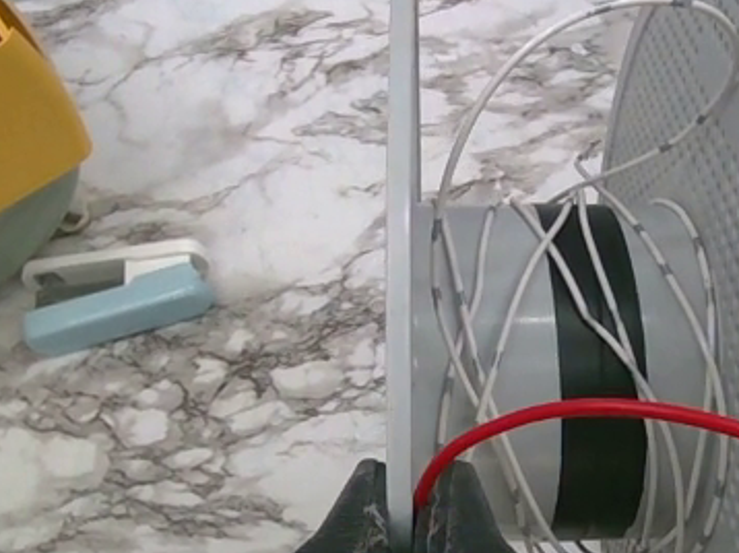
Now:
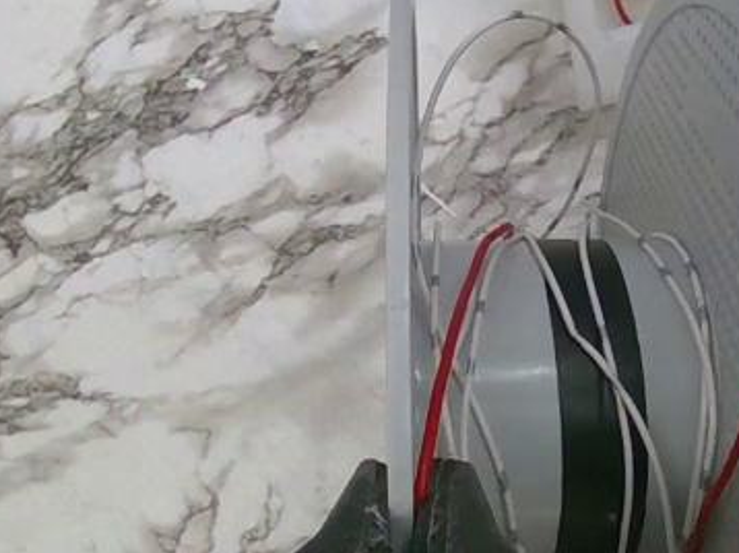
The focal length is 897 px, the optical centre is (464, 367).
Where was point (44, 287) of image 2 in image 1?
[275, 427]
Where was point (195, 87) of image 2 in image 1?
hidden
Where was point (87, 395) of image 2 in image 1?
[287, 521]
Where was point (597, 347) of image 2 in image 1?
moved
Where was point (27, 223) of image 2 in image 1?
[275, 375]
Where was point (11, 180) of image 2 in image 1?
[271, 339]
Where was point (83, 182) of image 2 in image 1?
[326, 354]
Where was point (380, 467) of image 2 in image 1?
on the gripper
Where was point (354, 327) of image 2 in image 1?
hidden
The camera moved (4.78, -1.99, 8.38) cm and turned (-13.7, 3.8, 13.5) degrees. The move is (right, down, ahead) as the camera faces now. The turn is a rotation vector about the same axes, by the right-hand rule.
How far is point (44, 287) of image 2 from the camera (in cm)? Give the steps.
Match in image 1: (275, 427)
Lens distortion: small
With the camera's turn undone = (275, 427) rotated by (13.7, -3.8, -13.5) degrees = (205, 263)
Disparity in x = 205 - 44 = 161 px
Pixels from centre = 205 - 464 = -259 px
Depth = (focal length · move right - pixels from centre · move ahead) / disparity = (897 · 4.78 - (-259) · 8.38) / 161 = (4287.66 - (-2170.42)) / 161 = 6458.08 / 161 = 40.1 cm
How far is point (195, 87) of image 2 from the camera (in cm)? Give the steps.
Match in image 1: hidden, so can't triangulate
Depth by eye ≈ 40.3 cm
